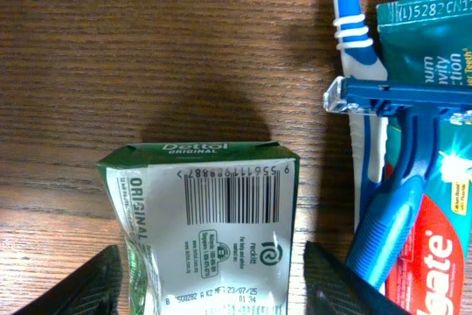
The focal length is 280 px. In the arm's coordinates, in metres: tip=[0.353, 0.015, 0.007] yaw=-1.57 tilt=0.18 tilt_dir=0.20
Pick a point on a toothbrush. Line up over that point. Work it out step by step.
Toothbrush: pixel (363, 66)
Spot straight below the gripper: (206, 232)
Offset right in the picture ≈ 0.046 m
Offset up in the picture ≈ 0.063 m
Picture right, in the arm's axes = (cos(yaw), sin(yaw)) = (cos(-1.57), sin(-1.57)) = (0.001, -1.000)
Picture up, in the arm's axes = (-sin(yaw), cos(yaw)) = (1.000, 0.001)
Move = offset right × picture right + offset up × picture up = 0.046 × (0.001, -1.000) + 0.063 × (1.000, 0.001) = (0.063, -0.046) m
New position = tip + move = (0.353, 0.015) + (0.063, -0.046) = (0.416, -0.031) m
Length of the move = √(0.063² + (-0.046)²) = 0.078 m
Lined up before moving (within 0.02 m)? 0.078 ≥ 0.02, so no
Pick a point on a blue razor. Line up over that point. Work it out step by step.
Blue razor: pixel (419, 104)
Spot straight below the gripper: (206, 232)
Offset right in the picture ≈ 0.056 m
Offset up in the picture ≈ 0.053 m
Picture right, in the arm's axes = (cos(yaw), sin(yaw)) = (cos(-1.57), sin(-1.57)) = (0.001, -1.000)
Picture up, in the arm's axes = (-sin(yaw), cos(yaw)) = (1.000, 0.001)
Move = offset right × picture right + offset up × picture up = 0.056 × (0.001, -1.000) + 0.053 × (1.000, 0.001) = (0.053, -0.056) m
New position = tip + move = (0.353, 0.015) + (0.053, -0.056) = (0.406, -0.041) m
Length of the move = √(0.053² + (-0.056)²) = 0.077 m
Lined up before moving (within 0.02 m)? 0.077 ≥ 0.02, so no
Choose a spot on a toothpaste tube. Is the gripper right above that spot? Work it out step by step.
Toothpaste tube: pixel (433, 31)
Spot straight below the gripper: (206, 232)
Offset right in the picture ≈ 0.066 m
Offset up in the picture ≈ 0.073 m
Picture right, in the arm's axes = (cos(yaw), sin(yaw)) = (cos(-1.57), sin(-1.57)) = (0.001, -1.000)
Picture up, in the arm's axes = (-sin(yaw), cos(yaw)) = (1.000, 0.001)
Move = offset right × picture right + offset up × picture up = 0.066 × (0.001, -1.000) + 0.073 × (1.000, 0.001) = (0.073, -0.066) m
New position = tip + move = (0.353, 0.015) + (0.073, -0.066) = (0.426, -0.051) m
Length of the move = √(0.073² + (-0.066)²) = 0.098 m
Lined up (within 0.02 m)? 0.098 ≥ 0.02, so no
